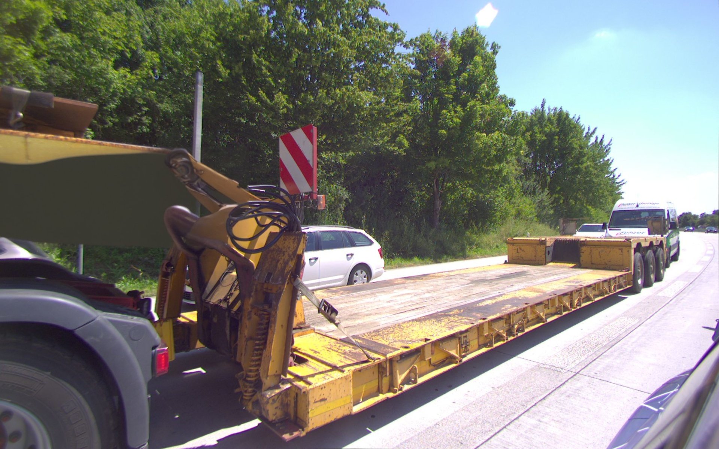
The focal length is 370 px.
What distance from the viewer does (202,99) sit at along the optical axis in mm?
2402

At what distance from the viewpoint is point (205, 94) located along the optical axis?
2.40 m

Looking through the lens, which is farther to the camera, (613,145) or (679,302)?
(613,145)

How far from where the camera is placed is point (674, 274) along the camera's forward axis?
1107cm

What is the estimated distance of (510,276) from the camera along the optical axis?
21.4 feet

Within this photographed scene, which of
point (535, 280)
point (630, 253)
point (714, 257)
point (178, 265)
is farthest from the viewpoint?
point (714, 257)

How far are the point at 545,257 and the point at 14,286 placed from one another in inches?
383

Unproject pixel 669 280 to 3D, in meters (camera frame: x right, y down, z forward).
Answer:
(8.24, 1.53, 9.74)

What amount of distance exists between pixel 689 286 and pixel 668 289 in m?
0.92

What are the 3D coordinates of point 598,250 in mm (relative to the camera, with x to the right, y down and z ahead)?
(5454, 649, 8297)

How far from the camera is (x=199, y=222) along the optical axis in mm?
2169

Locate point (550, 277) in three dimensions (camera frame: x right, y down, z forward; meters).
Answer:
(3.43, 0.97, 6.52)

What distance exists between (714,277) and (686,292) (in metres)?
3.65

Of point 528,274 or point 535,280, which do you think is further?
point 528,274

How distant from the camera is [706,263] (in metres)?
13.8

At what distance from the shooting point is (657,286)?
28.7 feet

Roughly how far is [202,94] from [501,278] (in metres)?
5.72

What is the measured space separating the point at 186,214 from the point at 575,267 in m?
8.53

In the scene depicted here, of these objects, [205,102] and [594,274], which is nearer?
[205,102]

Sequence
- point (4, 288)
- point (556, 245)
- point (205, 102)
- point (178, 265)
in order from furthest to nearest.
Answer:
1. point (556, 245)
2. point (178, 265)
3. point (4, 288)
4. point (205, 102)

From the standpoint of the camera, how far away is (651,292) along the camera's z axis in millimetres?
8154

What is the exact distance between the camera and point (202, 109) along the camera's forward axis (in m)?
2.39

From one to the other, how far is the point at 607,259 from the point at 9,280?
9.82m
